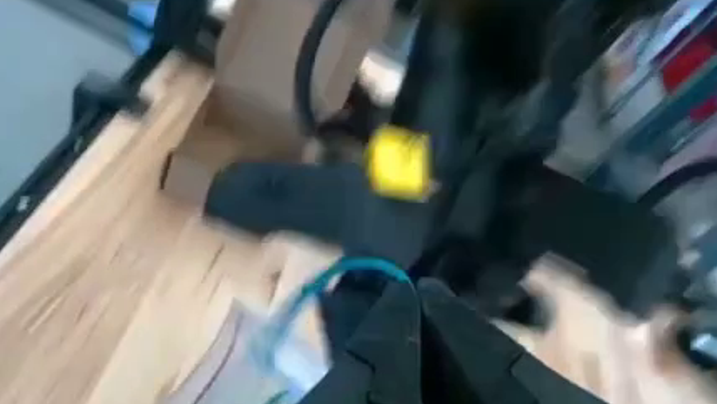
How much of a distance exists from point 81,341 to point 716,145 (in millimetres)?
3080

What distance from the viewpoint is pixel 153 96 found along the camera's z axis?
0.514 meters

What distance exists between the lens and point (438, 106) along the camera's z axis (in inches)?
7.61

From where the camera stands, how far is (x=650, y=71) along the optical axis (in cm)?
266.0

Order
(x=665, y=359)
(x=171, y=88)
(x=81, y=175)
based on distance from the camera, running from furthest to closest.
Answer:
1. (x=665, y=359)
2. (x=171, y=88)
3. (x=81, y=175)

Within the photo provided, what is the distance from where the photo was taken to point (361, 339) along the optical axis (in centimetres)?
7.8

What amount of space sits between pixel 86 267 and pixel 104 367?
0.251ft

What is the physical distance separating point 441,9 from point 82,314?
315mm

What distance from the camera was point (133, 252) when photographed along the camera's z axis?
40.9 centimetres

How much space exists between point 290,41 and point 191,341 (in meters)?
0.273

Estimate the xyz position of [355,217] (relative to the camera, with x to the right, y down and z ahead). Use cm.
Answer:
(-0.1, 0.4, 12.7)

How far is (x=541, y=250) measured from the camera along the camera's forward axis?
0.174 metres

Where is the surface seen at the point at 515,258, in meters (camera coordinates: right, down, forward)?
(0.053, 0.019, 0.183)

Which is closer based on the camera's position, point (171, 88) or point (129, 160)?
point (129, 160)

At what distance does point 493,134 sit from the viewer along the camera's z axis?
187 mm

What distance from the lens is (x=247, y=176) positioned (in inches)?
5.73

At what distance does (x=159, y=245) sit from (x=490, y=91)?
31.3cm

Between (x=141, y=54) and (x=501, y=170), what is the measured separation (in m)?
0.462

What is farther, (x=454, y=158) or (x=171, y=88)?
(x=171, y=88)

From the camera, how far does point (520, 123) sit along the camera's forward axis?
190 millimetres

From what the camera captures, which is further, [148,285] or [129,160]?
[129,160]

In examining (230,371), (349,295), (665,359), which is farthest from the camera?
(665,359)

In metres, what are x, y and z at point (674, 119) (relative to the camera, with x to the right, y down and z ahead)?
(1.007, -0.261, 1.718)
